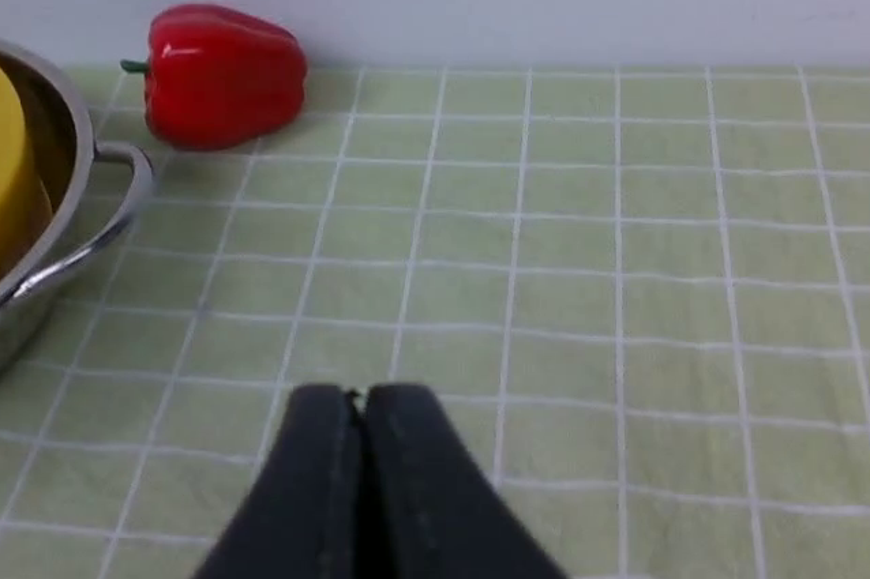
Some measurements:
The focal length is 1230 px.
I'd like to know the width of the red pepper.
9 centimetres
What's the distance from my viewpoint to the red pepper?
65 centimetres
